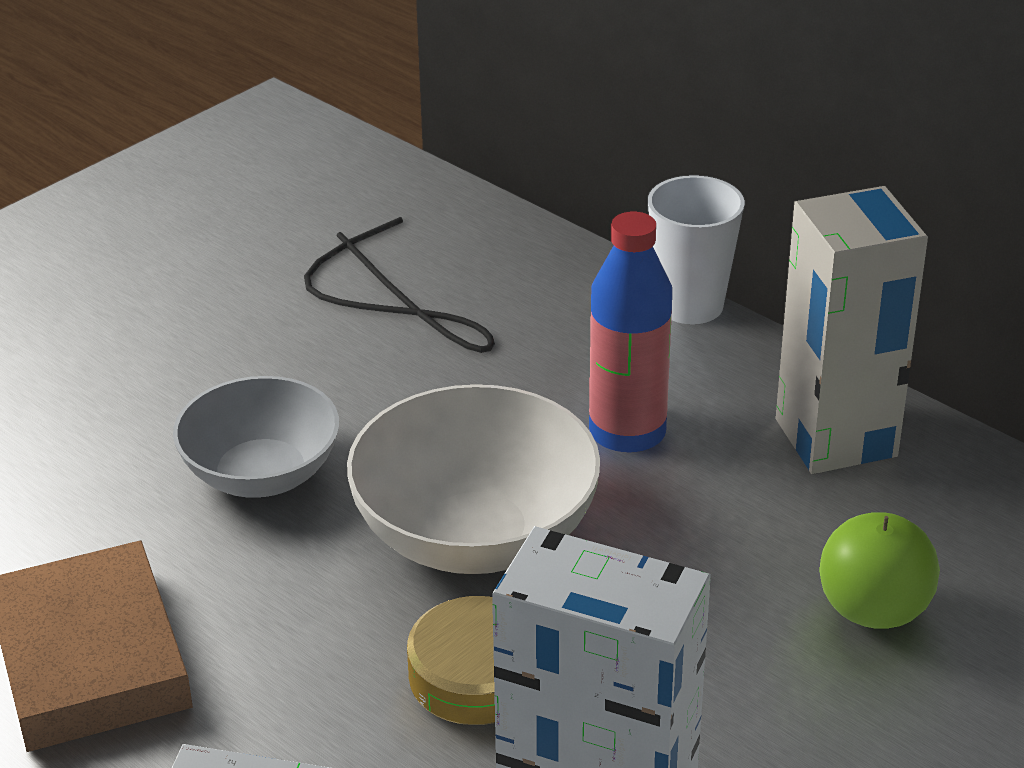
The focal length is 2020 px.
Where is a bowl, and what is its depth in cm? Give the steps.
Position in the image: (472, 474)
Edge pixels: (348, 479), (597, 479)
Apparent size = 597 - 348 = 249 px
Actual size: about 16.6 cm
Distance from the camera = focal length * actual size / apparent size = 2020 * 16.6 / 249 = 134.7 cm
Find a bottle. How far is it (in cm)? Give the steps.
Position in the image: (630, 340)
Edge pixels: (591, 331), (670, 332)
Apparent size = sqrt((670 - 591)^2 + (332 - 331)^2) = 79 px
Actual size: about 5.4 cm
Distance from the camera = focal length * actual size / apparent size = 2020 * 5.4 / 79 = 138.1 cm
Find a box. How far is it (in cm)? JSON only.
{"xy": [89, 646], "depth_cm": 125.1}
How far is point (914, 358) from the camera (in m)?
1.76
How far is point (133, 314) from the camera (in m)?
1.58
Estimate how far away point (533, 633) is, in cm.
109.1
